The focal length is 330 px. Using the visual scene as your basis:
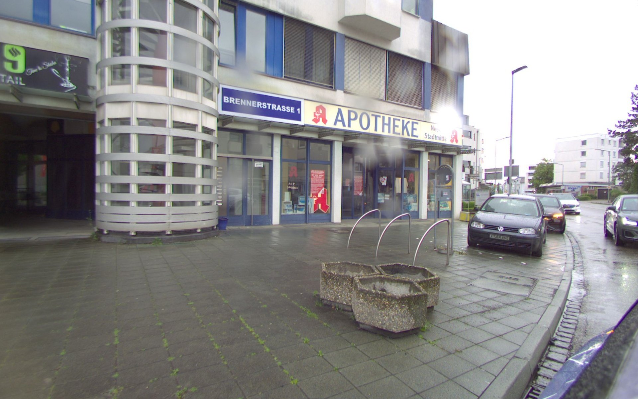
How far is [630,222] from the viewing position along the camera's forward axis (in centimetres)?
945

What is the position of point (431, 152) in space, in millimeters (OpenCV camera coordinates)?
(5518, -1948, 15568)

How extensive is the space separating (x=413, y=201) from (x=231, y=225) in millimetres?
8822

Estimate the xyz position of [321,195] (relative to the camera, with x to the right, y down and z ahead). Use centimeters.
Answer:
(26, -1, 1257)

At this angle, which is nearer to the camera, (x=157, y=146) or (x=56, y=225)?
(x=157, y=146)

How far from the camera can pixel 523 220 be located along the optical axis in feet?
26.1

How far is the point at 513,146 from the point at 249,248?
17555mm

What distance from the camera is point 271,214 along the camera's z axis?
1134 cm

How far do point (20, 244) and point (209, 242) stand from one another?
384cm

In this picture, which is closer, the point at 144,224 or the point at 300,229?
the point at 144,224

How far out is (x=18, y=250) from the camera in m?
6.33

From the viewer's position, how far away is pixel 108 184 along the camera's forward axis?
335 inches

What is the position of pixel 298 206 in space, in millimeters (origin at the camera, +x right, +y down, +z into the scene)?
(-593, 394, 12090)

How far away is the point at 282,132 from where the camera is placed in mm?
11314

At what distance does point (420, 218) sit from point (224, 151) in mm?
8885

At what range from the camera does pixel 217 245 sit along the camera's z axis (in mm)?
7284

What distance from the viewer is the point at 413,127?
1441 centimetres

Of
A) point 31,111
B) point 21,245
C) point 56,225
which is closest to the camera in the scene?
point 21,245

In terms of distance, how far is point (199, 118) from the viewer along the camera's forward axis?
7969 mm

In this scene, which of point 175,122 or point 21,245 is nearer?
point 21,245

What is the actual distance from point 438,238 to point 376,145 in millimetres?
5791

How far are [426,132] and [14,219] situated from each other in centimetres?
1642

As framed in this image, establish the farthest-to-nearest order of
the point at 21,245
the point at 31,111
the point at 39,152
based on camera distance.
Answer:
the point at 39,152 → the point at 31,111 → the point at 21,245
